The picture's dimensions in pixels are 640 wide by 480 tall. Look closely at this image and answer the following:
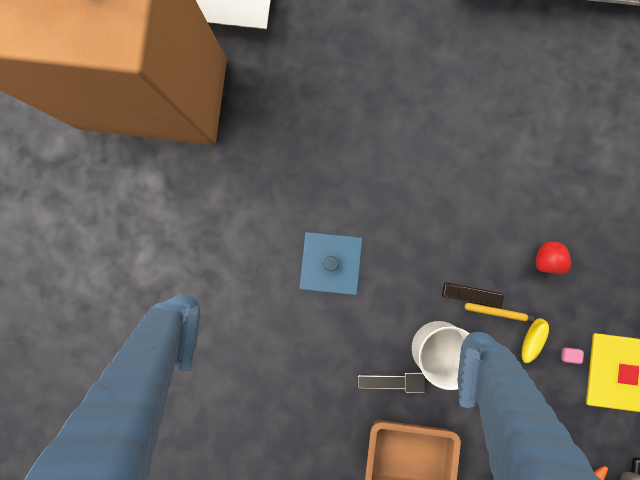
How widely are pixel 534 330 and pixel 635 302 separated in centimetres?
20.1

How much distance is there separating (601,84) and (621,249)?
309 mm

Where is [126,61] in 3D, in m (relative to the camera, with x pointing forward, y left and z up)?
(0.443, 0.219, 0.202)

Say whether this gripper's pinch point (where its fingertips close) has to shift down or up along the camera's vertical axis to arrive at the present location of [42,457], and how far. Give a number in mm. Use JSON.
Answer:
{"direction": "up", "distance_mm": 30}

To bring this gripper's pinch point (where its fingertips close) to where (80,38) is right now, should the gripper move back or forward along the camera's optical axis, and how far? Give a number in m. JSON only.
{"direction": "forward", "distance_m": 0.152}

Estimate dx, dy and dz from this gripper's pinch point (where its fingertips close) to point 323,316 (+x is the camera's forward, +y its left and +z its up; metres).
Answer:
(0.433, -0.001, -0.064)

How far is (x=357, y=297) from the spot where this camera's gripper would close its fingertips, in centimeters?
43.8

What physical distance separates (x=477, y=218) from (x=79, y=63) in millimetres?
652

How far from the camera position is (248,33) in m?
0.748

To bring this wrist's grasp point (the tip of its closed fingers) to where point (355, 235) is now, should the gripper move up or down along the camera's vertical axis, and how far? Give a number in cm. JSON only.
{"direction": "up", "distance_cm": 8.7}

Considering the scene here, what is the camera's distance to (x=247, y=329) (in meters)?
0.728

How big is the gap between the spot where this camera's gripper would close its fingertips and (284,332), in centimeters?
44.9

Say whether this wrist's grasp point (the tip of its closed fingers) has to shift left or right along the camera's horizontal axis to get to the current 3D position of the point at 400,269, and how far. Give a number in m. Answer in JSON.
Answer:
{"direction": "right", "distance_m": 0.144}

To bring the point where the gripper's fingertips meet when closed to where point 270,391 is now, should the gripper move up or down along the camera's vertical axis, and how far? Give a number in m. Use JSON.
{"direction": "down", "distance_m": 0.202}

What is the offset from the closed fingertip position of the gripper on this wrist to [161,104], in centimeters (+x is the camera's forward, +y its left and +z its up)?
(24.8, 22.5, 26.5)

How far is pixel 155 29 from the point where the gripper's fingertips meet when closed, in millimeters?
422

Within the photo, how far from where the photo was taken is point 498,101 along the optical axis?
73.3cm

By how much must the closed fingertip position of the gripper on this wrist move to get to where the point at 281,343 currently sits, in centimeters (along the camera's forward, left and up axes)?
(43.3, 7.7, -11.4)

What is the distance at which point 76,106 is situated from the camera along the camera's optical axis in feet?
1.964

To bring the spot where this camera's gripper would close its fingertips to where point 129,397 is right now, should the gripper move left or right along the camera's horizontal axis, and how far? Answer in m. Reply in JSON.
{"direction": "left", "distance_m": 0.066}
